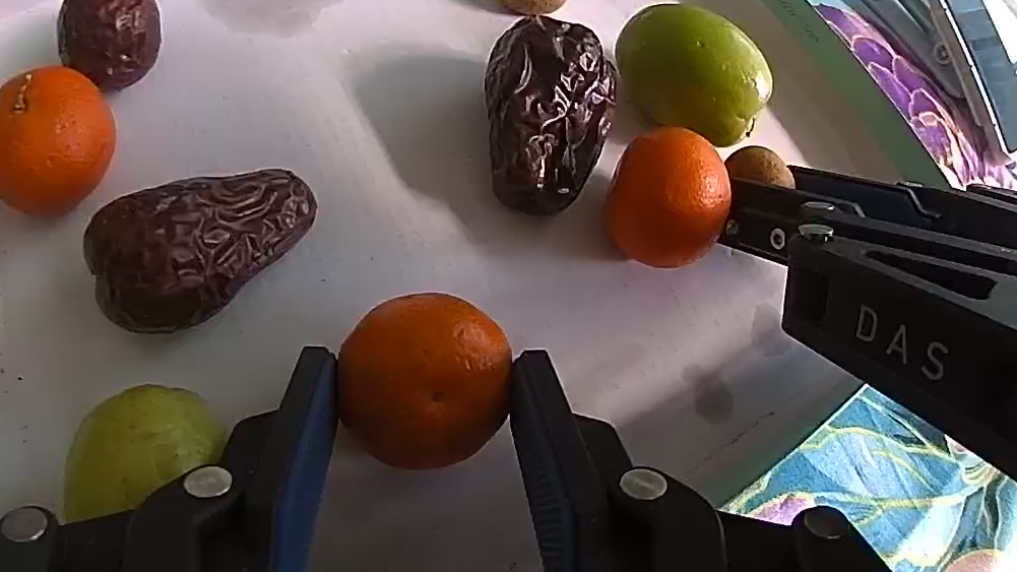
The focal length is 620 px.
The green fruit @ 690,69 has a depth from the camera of sixteen centimetres.
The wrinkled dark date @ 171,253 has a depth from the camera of twelve centimetres.
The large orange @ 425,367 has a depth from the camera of eleven centimetres.
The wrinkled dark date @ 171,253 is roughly three centimetres across.
